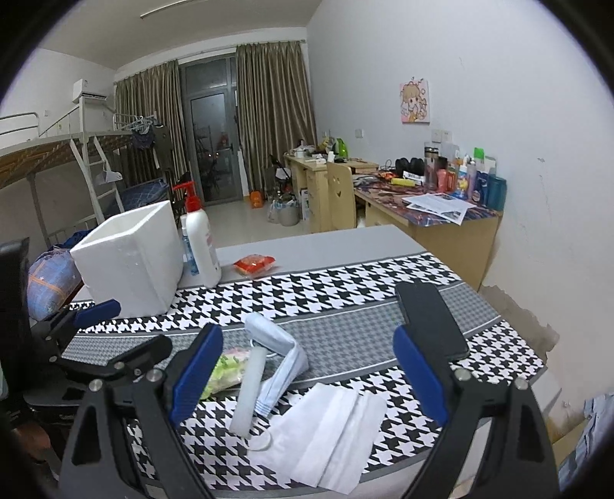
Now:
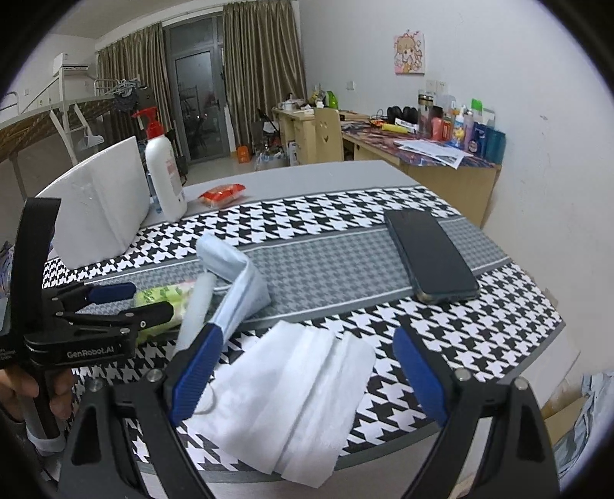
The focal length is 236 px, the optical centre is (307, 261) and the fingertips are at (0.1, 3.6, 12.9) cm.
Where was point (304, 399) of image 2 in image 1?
[338, 437]
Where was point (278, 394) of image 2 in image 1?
[319, 434]
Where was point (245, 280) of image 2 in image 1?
[294, 356]
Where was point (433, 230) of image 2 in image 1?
[435, 300]
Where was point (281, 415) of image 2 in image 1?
[322, 448]
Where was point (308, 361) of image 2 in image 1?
[340, 411]
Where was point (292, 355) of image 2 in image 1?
[328, 408]
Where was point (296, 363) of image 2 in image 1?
[331, 413]
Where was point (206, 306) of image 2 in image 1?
[261, 373]
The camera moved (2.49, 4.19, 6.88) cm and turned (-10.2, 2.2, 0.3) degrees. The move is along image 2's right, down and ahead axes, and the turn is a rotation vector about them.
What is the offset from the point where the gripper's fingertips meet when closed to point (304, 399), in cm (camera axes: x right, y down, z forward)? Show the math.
In image 1: (338, 437)
Lens distortion: too large to triangulate
Depth ~ 13.5 cm
Right of the camera ~ -0.2 cm
Down from the camera ~ 8.9 cm
Offset = (right, down, depth) - fingertips = (-0.2, 8.9, 13.5) - (0.1, 3.6, 12.9) = (-0.3, 5.3, 0.6) cm
Would closing now pinch that exact spot? no
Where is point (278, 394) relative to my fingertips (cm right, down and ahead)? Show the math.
In image 1: (319, 434)
Lens distortion: too large to triangulate
Depth ~ 14.1 cm
Right of the camera ~ -1.9 cm
Down from the camera ~ 9.0 cm
Offset = (right, down, depth) - fingertips = (-1.9, 9.0, 14.1) - (0.1, 3.6, 12.9) = (-2.0, 5.4, 1.2) cm
Would closing now pinch that exact spot? no
